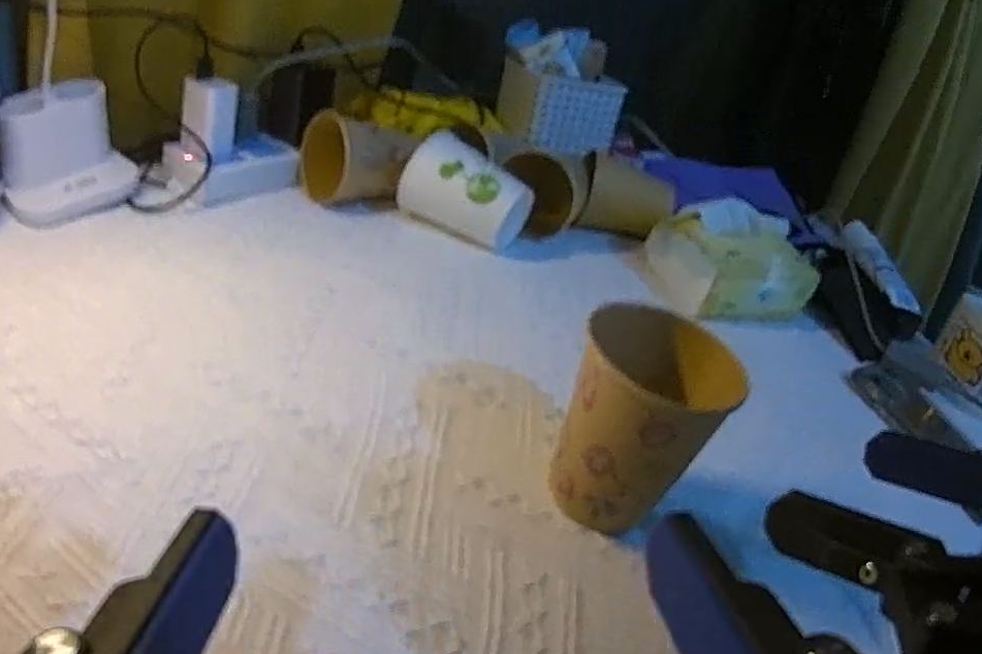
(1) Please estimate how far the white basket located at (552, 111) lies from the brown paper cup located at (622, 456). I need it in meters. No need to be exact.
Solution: around 0.41m
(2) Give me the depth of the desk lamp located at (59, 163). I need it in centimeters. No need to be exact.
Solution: around 39cm
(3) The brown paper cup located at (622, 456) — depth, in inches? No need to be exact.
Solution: around 9in
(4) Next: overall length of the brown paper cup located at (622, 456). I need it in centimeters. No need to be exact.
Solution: around 10cm
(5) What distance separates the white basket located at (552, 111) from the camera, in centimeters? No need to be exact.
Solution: around 54cm
